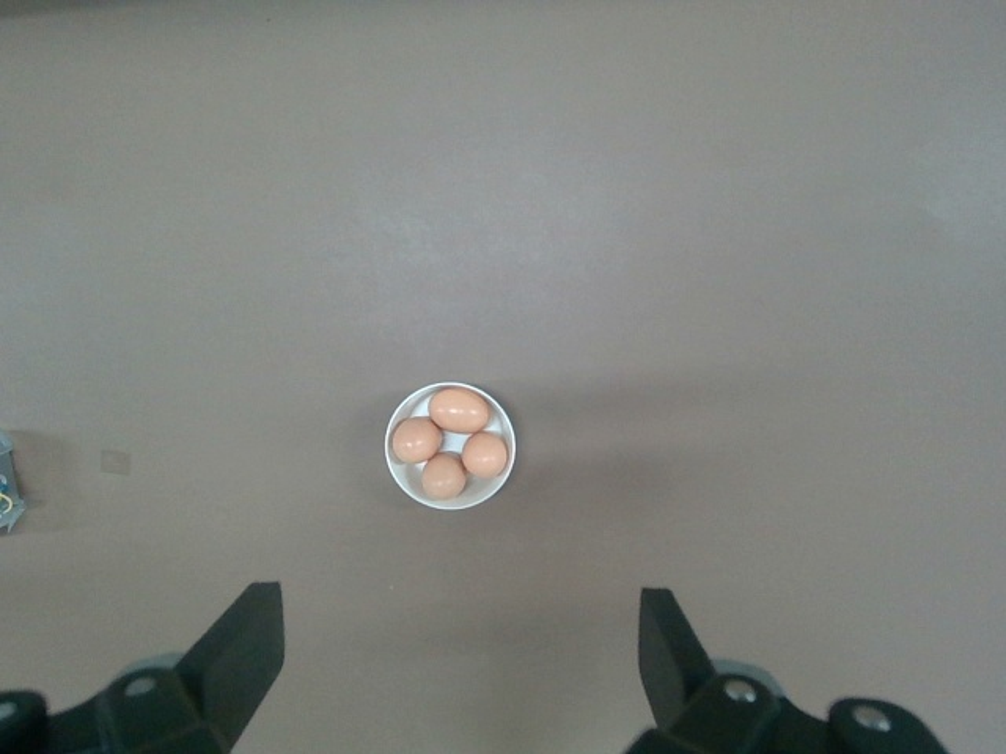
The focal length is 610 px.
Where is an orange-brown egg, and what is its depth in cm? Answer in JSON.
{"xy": [445, 478], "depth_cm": 55.1}
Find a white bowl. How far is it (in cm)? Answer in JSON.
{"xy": [406, 475], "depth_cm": 56.7}
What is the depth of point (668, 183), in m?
0.573
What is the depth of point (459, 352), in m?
0.592
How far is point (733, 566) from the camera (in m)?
0.619
